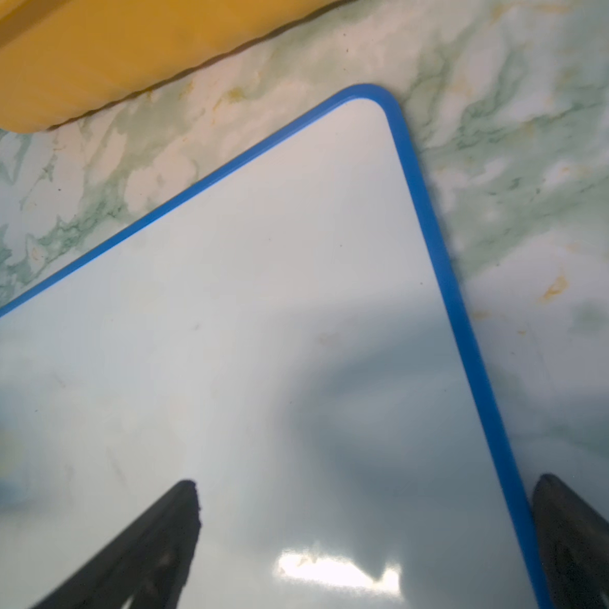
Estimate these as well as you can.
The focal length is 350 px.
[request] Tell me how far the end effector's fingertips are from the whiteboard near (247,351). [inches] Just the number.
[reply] 2.9
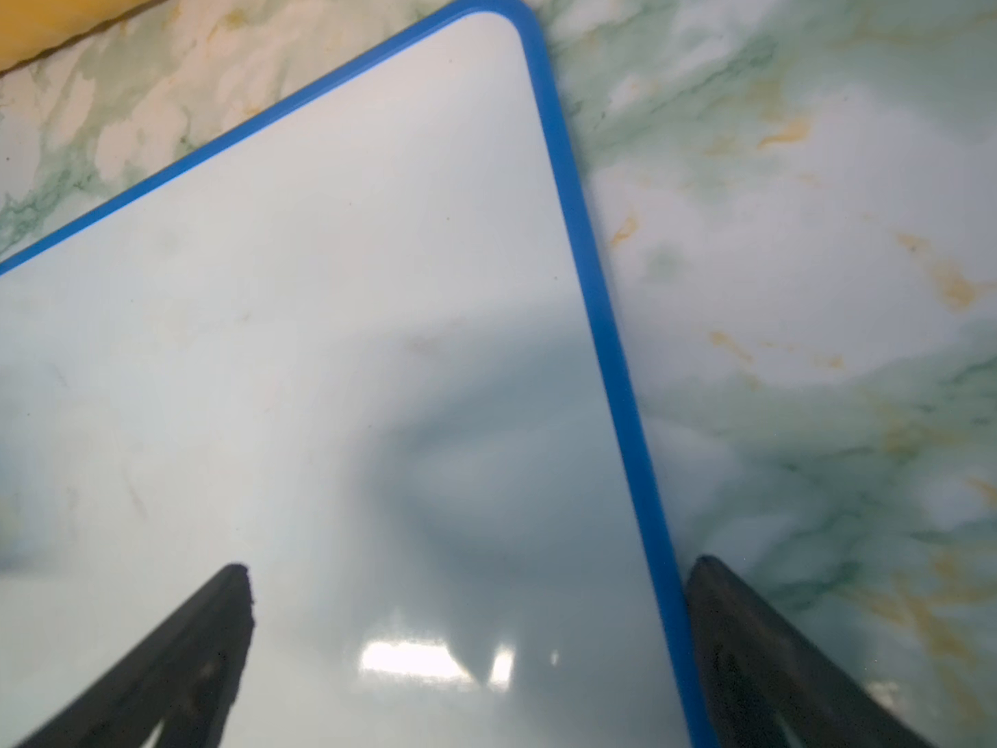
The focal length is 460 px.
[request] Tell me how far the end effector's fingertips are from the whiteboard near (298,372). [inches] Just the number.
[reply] 3.1
